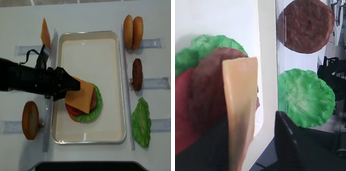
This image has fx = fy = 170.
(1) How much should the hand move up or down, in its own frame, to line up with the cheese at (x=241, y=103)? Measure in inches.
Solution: up: 0.4 inches
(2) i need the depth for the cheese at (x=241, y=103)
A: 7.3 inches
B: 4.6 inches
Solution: B
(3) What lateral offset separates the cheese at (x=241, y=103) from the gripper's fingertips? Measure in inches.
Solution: left: 0.4 inches
